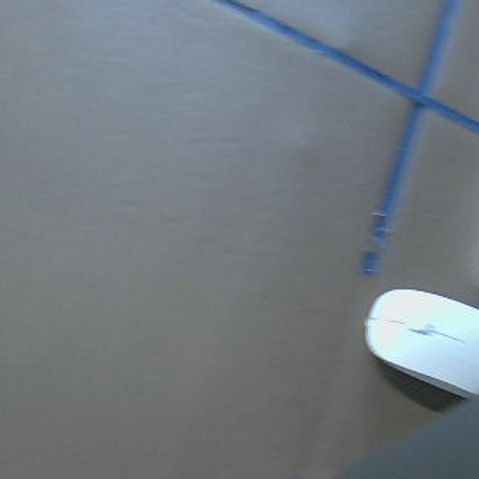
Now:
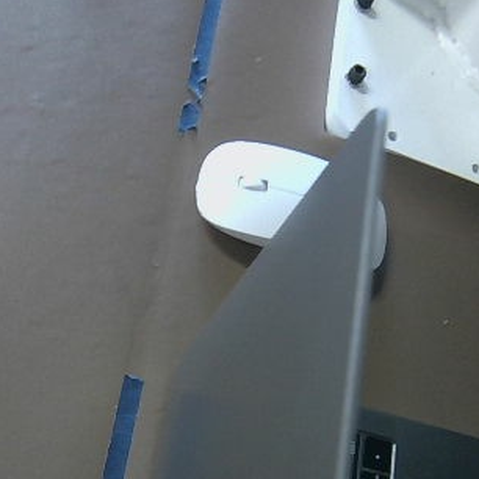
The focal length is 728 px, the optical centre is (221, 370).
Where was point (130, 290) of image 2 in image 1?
[307, 407]
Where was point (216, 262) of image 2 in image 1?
[379, 388]
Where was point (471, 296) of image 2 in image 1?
out of view
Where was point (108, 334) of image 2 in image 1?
[286, 442]
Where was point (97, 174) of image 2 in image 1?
[290, 307]
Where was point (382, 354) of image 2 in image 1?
out of view
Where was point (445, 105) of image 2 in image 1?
out of view
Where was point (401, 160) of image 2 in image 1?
out of view
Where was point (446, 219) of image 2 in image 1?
out of view
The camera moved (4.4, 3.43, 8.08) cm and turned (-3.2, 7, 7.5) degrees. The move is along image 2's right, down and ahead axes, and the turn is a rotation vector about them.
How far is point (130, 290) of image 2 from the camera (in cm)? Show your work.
In image 1: (307, 407)
Lens distortion: small
Corrected for the turn = (307, 407) rotated by (3.2, -7, -7.5) degrees = (219, 361)
Disparity in x = 219 - 130 = 89 px
Pixels from centre = 219 - 221 = -2 px
Depth = (focal length · move right - pixels from centre · move ahead) / disparity = (728 · 4.4 - (-2) · 8.08) / 89 = (3203.2 - (-16.16)) / 89 = 3219.36 / 89 = 36.2 cm
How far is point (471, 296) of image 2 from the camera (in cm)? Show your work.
In image 1: out of view, so can't triangulate
Depth by eye ≈ 43.4 cm
